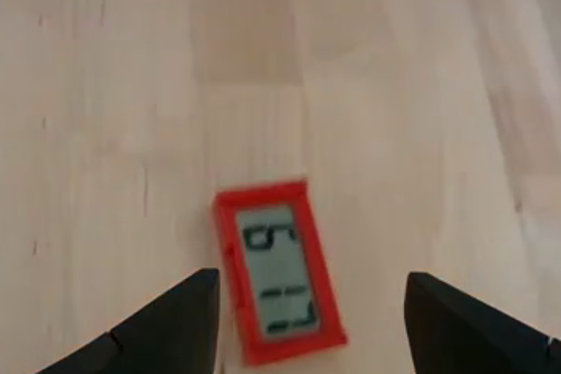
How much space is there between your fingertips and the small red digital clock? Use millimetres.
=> About 72 millimetres from the small red digital clock.
